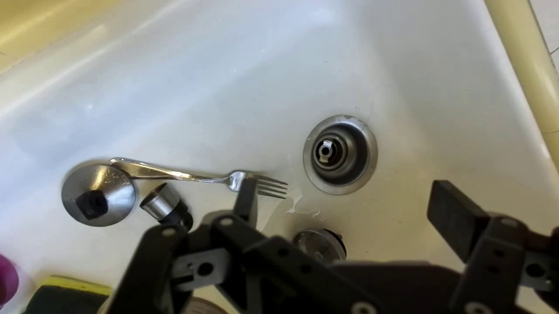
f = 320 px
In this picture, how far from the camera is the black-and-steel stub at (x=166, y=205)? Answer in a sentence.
The black-and-steel stub at (x=166, y=205) sits 36.6 centimeters from the camera.
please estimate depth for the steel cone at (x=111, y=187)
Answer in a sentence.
Looking through the camera, the steel cone at (x=111, y=187) is about 36.3 centimeters away.
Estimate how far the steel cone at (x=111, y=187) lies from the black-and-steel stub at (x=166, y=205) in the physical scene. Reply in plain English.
Straight-line distance, the black-and-steel stub at (x=166, y=205) to the steel cone at (x=111, y=187): 6.4 centimeters.
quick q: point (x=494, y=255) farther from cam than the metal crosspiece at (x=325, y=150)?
no
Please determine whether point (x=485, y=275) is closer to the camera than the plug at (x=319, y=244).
yes
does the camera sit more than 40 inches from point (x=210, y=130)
no
